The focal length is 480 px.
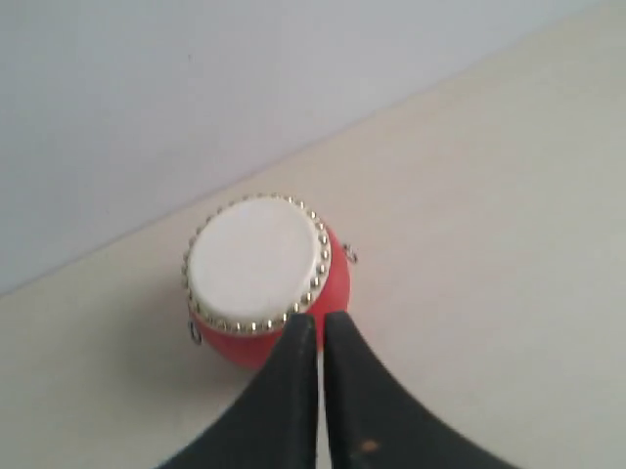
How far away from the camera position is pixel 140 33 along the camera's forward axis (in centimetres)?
38.9

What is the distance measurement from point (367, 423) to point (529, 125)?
0.516m

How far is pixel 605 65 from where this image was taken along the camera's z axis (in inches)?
21.23

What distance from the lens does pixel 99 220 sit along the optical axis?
523 millimetres

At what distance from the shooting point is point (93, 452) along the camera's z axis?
1.418ft

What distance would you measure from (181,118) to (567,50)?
0.443 meters

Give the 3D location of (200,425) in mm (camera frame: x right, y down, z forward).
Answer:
(-98, 184, 426)

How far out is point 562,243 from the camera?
44.2 cm

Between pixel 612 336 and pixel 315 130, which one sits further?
pixel 315 130

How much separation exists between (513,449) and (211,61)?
0.402 meters

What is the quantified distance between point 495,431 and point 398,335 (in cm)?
10.3

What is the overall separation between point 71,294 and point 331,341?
1.668 ft

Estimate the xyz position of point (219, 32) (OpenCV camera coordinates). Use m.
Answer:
(-0.079, -0.157, 0.415)

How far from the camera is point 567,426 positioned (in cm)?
36.7

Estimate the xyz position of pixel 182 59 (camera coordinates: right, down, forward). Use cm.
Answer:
(-11.2, -13.6, 42.0)

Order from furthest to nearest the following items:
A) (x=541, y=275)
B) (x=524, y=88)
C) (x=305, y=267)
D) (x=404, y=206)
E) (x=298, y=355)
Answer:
1. (x=524, y=88)
2. (x=404, y=206)
3. (x=541, y=275)
4. (x=305, y=267)
5. (x=298, y=355)

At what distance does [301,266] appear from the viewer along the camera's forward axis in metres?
0.365

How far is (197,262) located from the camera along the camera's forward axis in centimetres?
38.6

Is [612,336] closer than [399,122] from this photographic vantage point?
Yes

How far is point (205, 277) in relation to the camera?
0.377 metres

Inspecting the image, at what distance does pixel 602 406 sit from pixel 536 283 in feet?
0.348

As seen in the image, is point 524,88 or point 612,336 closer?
point 612,336

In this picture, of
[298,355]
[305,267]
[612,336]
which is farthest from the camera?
[612,336]
